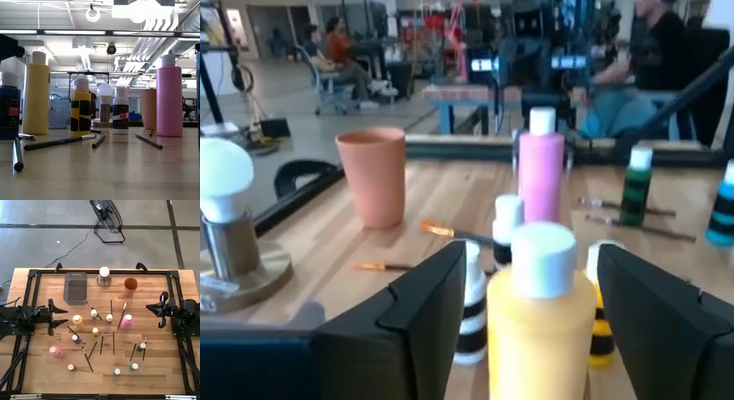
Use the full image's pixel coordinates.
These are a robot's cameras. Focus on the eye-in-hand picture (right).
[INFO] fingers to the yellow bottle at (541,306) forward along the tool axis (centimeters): 3
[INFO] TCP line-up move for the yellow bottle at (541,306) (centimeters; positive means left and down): [-1, 3]
